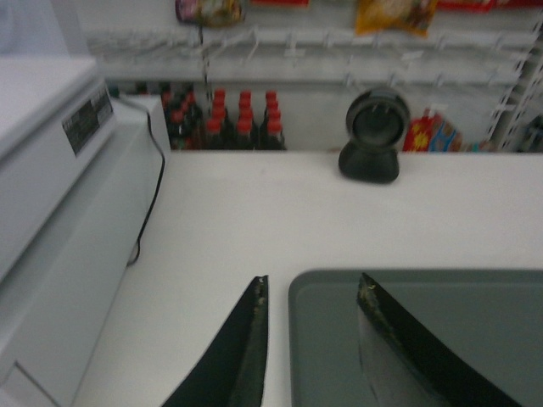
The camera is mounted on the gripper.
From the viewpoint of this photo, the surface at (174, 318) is 33.9 centimeters away.
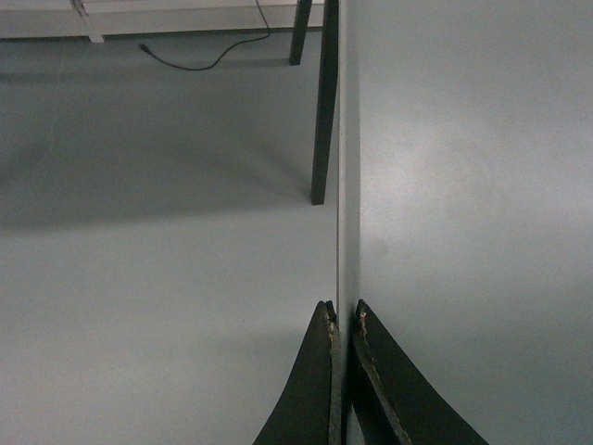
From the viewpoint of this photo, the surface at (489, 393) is 10.3 centimeters away.
